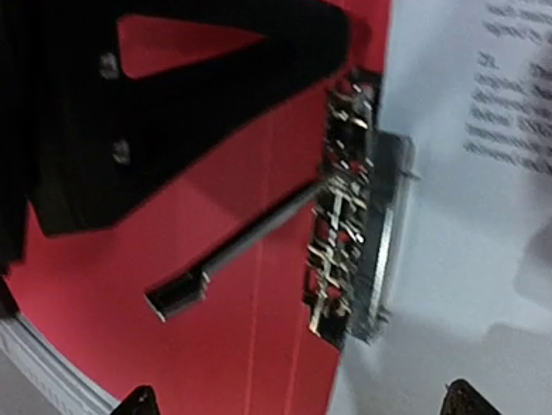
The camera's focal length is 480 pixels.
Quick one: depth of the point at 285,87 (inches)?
Estimated at 4.8in.
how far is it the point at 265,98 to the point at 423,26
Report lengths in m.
0.047m or so.
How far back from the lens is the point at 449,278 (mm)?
Close to 136mm.
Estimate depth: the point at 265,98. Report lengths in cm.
About 12.0cm from the camera.
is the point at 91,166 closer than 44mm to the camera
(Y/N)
N
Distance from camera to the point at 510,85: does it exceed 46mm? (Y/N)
Y
